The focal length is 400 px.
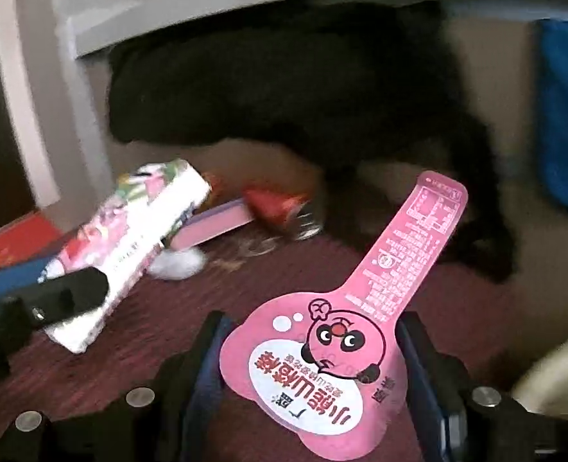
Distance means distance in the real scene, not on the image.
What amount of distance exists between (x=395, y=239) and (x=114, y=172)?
3.161ft

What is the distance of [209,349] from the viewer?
96 millimetres

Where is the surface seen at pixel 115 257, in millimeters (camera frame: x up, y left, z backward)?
(-13, 79, -173)

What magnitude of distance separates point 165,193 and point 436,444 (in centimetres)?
16.3

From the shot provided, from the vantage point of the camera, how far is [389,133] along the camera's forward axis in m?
0.373

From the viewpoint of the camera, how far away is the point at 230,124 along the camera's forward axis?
53.2 cm

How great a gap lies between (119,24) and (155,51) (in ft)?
0.413

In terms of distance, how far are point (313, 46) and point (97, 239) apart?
308mm

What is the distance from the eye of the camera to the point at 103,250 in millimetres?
170

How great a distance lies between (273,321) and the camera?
0.105 m

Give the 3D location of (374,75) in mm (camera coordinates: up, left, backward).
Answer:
(146, -84, -344)

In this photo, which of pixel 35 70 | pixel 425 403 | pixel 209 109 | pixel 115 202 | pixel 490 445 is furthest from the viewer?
pixel 35 70

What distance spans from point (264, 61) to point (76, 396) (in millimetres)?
405

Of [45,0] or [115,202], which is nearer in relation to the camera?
[115,202]

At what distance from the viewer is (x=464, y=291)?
35.3cm

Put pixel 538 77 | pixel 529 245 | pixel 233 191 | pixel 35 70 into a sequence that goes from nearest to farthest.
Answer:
pixel 538 77, pixel 529 245, pixel 233 191, pixel 35 70

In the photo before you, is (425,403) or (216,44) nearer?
(425,403)

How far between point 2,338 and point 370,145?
0.360 m

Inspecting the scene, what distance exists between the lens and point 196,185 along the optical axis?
19.9cm

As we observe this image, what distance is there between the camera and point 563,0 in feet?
0.714

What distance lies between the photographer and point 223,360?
0.100 metres

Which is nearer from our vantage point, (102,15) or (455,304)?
(455,304)

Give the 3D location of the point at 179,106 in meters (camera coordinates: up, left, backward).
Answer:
(0.192, 0.165, -0.578)
